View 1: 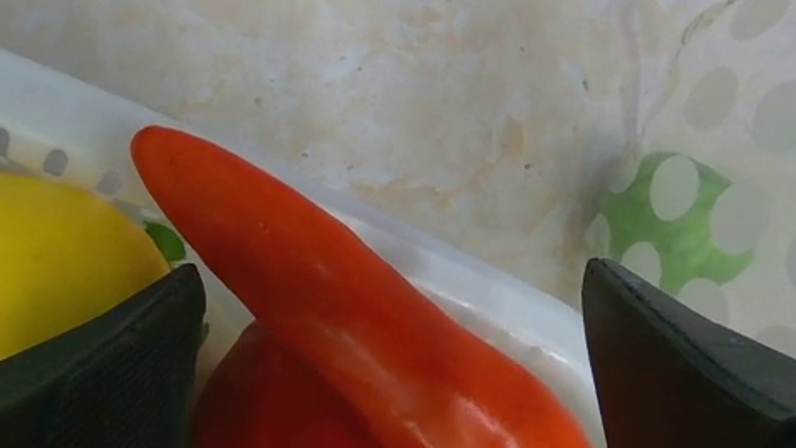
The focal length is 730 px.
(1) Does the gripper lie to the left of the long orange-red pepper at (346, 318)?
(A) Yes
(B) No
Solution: B
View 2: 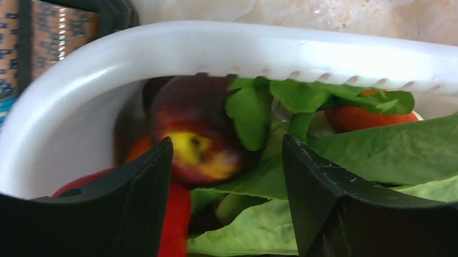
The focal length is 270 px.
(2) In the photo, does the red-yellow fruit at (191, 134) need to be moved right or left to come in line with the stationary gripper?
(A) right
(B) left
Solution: A
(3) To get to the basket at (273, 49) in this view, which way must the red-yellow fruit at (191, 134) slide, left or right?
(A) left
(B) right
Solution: B
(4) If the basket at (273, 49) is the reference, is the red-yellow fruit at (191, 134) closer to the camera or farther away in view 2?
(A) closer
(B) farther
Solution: B
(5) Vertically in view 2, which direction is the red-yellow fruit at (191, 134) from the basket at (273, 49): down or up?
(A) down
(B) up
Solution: A
